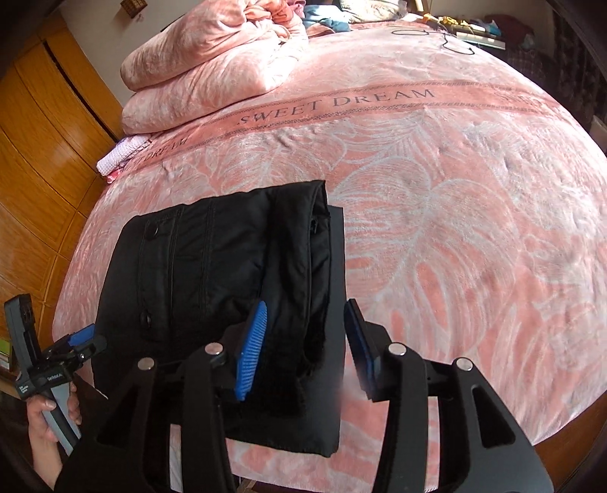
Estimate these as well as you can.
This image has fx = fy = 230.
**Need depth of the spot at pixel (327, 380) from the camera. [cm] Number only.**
14.2

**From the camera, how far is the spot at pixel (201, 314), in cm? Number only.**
15.6

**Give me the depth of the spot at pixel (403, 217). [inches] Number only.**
8.9

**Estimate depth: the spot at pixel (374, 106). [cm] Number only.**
34.0

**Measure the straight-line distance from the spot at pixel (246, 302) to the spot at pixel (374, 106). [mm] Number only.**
378

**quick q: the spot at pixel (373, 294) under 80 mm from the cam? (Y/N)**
N.

